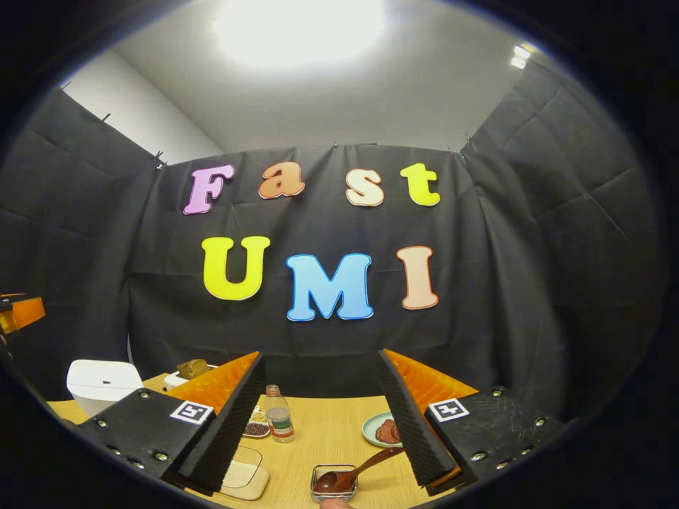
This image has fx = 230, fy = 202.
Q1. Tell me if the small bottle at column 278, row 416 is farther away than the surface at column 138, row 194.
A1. nope

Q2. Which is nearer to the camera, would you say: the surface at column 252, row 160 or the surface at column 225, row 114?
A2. the surface at column 252, row 160

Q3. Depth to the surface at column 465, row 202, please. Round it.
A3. 97 centimetres

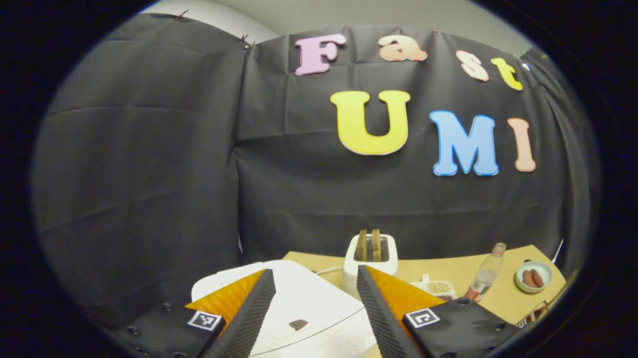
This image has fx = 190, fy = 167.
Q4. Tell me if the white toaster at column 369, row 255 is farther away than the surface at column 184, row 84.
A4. nope

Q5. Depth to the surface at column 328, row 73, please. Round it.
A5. 83 centimetres

